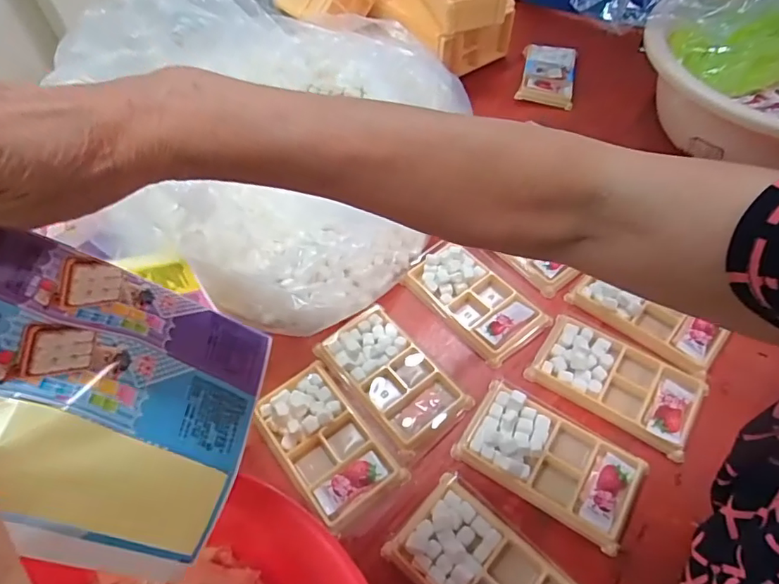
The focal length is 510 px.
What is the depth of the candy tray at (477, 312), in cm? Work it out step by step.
Endpoints: (421, 259), (525, 345)
True size ≈ 13.4 cm
Size in pixels = sqrt((525 - 421)^2 + (345 - 259)^2) = 135 px
Distance = focal length * true size / size in pixels = 510 * 13.4 / 135 = 50.6 cm
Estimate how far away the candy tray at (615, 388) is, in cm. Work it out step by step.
Endpoints: (544, 340), (693, 424)
True size ≈ 15.2 cm
Size in pixels = sqrt((693 - 544)^2 + (424 - 340)^2) = 171 px
Distance = focal length * true size / size in pixels = 510 * 15.2 / 171 = 45.3 cm
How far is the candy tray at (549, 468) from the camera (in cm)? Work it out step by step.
Endpoints: (473, 415), (631, 510)
True size ≈ 14.9 cm
Size in pixels = sqrt((631 - 473)^2 + (510 - 415)^2) = 184 px
Distance = focal length * true size / size in pixels = 510 * 14.9 / 184 = 41.3 cm
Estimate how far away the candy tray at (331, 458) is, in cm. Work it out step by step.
Endpoints: (277, 387), (372, 506)
True size ≈ 12.8 cm
Size in pixels = sqrt((372 - 277)^2 + (506 - 387)^2) = 152 px
Distance = focal length * true size / size in pixels = 510 * 12.8 / 152 = 42.9 cm
